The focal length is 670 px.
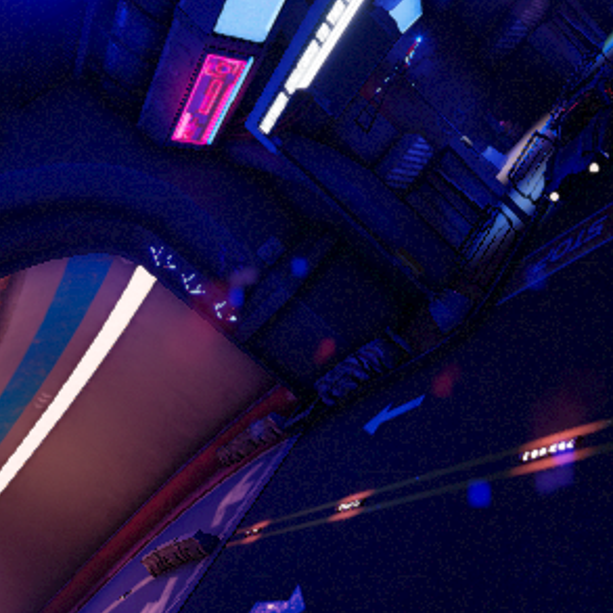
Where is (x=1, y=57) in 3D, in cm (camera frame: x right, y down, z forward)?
(-855, -696, 2086)

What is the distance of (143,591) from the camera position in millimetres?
27293

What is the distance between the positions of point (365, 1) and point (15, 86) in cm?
1206

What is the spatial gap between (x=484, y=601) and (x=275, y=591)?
7.64m

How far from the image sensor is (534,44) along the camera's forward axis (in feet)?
95.7

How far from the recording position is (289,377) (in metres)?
25.9

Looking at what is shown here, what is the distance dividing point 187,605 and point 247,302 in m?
9.97

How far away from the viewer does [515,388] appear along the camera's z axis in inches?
467

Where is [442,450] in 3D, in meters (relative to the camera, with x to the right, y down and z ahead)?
(2.66, 2.82, 12.54)

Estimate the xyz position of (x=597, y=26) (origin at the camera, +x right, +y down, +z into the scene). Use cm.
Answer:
(1354, -1282, 3087)

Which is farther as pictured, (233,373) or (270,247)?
(233,373)

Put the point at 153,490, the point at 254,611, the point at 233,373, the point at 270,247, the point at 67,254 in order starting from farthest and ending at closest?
the point at 153,490
the point at 233,373
the point at 67,254
the point at 270,247
the point at 254,611

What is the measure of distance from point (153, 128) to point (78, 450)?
73.1ft

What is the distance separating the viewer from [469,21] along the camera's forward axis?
31177mm

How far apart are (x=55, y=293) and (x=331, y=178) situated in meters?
13.5

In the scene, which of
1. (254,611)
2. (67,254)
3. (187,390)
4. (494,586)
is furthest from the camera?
(187,390)

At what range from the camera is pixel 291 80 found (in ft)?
50.1

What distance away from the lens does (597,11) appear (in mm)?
31764

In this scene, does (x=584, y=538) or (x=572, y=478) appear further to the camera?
(x=572, y=478)

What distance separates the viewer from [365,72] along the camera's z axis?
45.8 feet

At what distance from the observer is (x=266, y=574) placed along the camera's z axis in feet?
52.0

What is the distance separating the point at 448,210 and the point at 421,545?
46.7 feet

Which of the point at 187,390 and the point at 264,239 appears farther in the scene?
the point at 187,390
